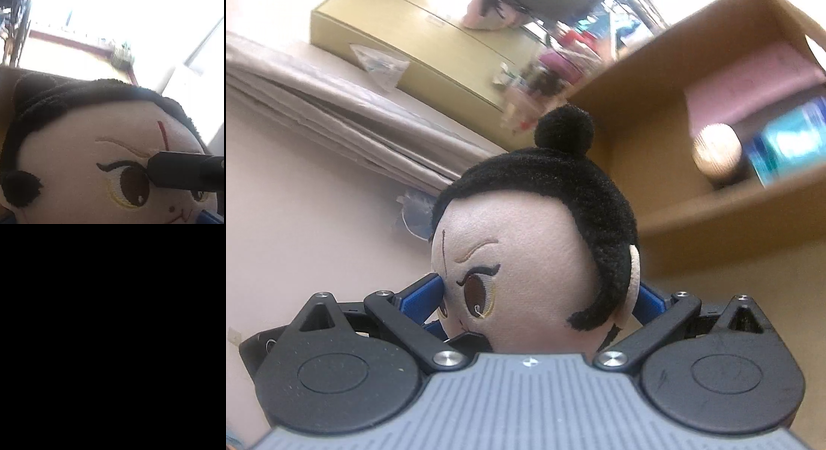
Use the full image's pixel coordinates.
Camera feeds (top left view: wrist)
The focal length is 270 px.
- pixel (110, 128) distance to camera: 5 inches
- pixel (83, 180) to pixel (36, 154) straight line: 1 inch
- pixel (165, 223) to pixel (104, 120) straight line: 2 inches
